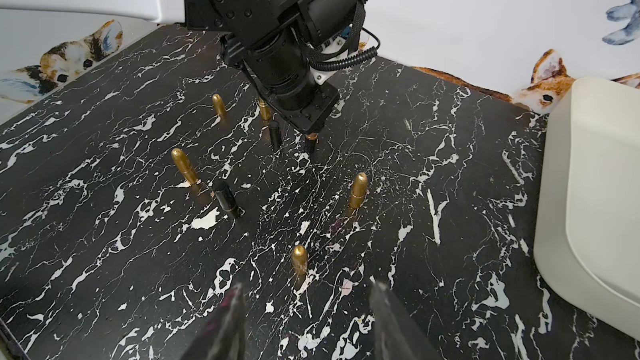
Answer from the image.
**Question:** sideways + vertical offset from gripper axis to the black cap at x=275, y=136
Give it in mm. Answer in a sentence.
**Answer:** The in-plane displacement from the gripper axis to the black cap at x=275, y=136 amounts to 65 millimeters left and 102 millimeters down.

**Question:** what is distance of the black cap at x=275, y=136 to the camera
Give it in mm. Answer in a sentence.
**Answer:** The distance between the camera and the black cap at x=275, y=136 comes out to 458 millimeters.

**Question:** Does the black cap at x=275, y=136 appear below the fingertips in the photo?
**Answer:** No.

